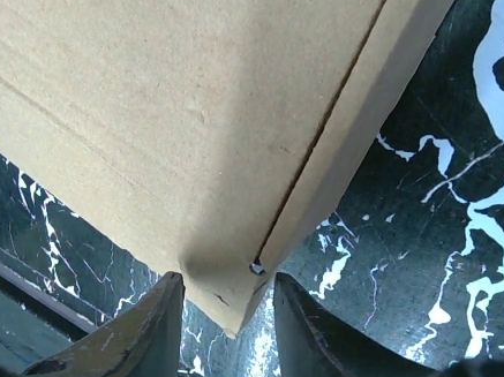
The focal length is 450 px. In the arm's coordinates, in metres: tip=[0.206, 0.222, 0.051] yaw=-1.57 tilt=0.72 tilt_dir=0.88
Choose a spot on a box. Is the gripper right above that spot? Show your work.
Box: pixel (198, 93)
Spot straight below the gripper: (229, 285)
Offset right in the image ≈ 0.003 m
Offset up in the image ≈ 0.064 m
Image right, in the arm's axes = (cos(yaw), sin(yaw)) = (cos(-1.57), sin(-1.57)) = (0.001, -1.000)
Image up, in the arm's axes = (-sin(yaw), cos(yaw)) = (1.000, 0.001)
Move = offset right · image right + offset up · image up = 0.003 · (0.001, -1.000) + 0.064 · (1.000, 0.001) = (0.064, -0.003) m
Target = tip + move = (0.206, 0.222) + (0.064, -0.003) = (0.270, 0.219) m
Distance to move = √(0.064² + (-0.003)²) = 0.064 m
Lined up (within 0.02 m)? 0.064 ≥ 0.02, so no
